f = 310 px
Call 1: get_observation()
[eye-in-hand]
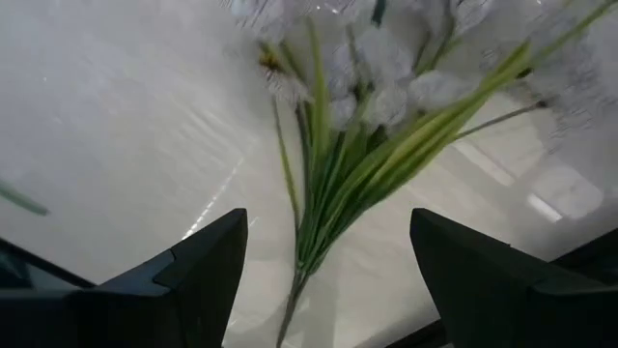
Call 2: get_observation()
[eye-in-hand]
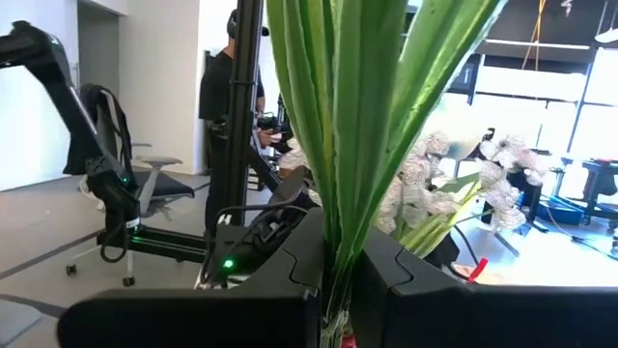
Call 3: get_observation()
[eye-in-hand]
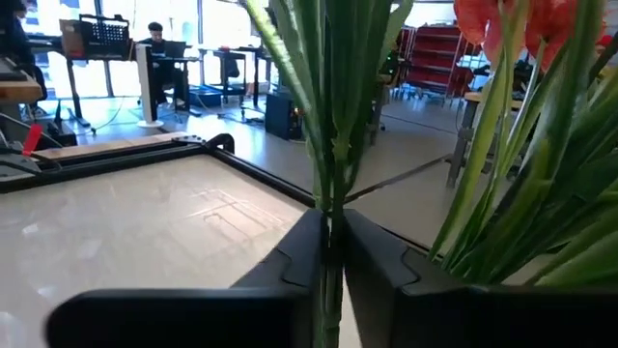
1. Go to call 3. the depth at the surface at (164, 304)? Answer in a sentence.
The camera sees the surface at (164, 304) at a depth of 3 cm.
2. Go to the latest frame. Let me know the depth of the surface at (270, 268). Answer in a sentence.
The distance between the lens and the surface at (270, 268) is 7 cm.
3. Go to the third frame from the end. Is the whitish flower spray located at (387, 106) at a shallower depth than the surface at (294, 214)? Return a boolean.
true
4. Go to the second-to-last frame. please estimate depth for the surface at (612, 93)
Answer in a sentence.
The distance from the camera to the surface at (612, 93) is 369 cm.
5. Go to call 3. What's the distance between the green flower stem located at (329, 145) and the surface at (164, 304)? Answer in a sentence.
The green flower stem located at (329, 145) and the surface at (164, 304) sit about 7 cm from each other.
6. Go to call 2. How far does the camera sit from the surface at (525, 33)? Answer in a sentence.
By my estimate, the surface at (525, 33) is 386 cm from the camera.
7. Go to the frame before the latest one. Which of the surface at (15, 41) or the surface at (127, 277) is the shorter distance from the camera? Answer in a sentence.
Of the surface at (15, 41) and the surface at (127, 277), nearest the camera position is the surface at (15, 41).
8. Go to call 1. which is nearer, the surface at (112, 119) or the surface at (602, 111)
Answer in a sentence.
From the camera's viewpoint, the closer of the surface at (112, 119) and the surface at (602, 111) is the surface at (602, 111).
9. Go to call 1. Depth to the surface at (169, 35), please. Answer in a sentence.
The distance between the lens and the surface at (169, 35) is 15 cm.
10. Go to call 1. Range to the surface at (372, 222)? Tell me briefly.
The surface at (372, 222) is at a depth of 19 cm.
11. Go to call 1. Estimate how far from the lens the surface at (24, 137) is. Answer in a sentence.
The estimated depth of the surface at (24, 137) from the camera is 21 cm.
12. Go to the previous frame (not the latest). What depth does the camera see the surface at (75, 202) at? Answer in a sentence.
The image puts the surface at (75, 202) at a depth of 291 cm.
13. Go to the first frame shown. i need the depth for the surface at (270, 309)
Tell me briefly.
The scene depth at the surface at (270, 309) is 27 cm.
